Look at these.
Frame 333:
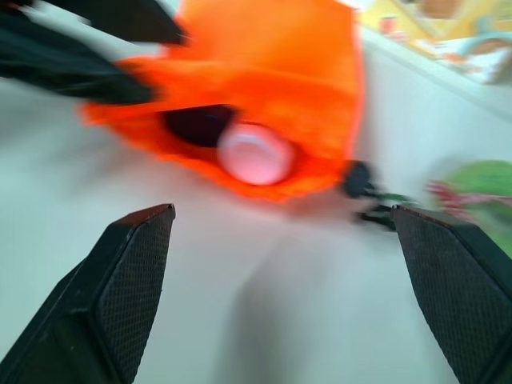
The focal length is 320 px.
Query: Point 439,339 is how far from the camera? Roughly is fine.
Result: 7 centimeters
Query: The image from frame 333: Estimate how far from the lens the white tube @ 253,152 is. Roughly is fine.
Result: 15 centimeters
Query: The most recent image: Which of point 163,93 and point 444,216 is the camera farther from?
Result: point 163,93
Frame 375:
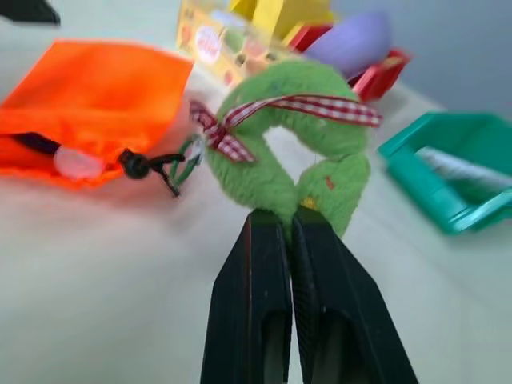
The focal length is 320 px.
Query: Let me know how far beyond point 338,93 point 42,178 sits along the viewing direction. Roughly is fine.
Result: 12 centimeters
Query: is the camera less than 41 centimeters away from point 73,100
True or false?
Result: true
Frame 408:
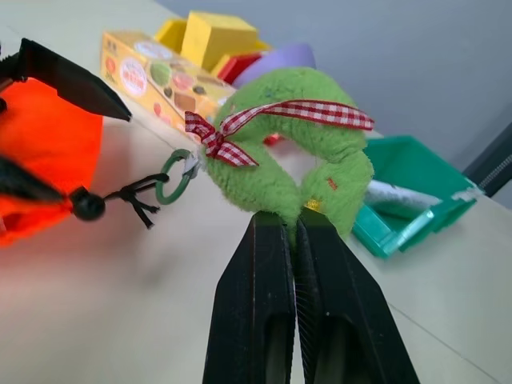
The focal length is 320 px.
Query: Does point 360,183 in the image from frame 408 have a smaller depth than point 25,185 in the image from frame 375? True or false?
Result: true
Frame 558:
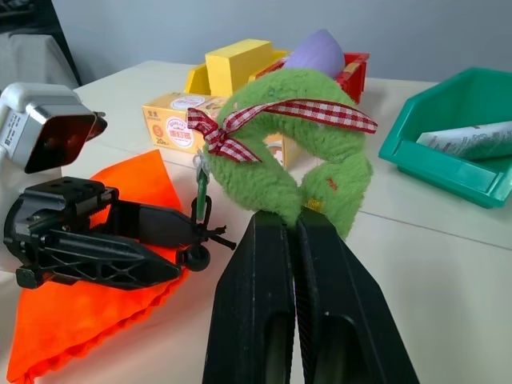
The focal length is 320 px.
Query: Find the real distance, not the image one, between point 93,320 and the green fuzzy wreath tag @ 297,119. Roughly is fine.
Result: 18 centimeters
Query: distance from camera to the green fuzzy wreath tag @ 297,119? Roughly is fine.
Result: 10 centimeters
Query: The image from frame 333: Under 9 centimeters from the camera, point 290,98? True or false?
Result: false
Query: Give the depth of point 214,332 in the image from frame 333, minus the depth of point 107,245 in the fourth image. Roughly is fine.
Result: -4 centimeters
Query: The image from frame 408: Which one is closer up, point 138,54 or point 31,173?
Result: point 31,173
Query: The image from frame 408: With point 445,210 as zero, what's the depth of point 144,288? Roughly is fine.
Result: -9 centimeters
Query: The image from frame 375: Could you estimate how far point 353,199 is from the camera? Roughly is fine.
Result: 10 centimeters
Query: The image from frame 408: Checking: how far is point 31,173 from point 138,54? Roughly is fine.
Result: 27 centimeters
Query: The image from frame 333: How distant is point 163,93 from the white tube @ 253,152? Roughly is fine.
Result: 5 centimeters
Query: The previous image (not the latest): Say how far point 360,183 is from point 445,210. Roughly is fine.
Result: 27 centimeters
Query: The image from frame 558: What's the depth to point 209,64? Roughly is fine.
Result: 46 centimeters
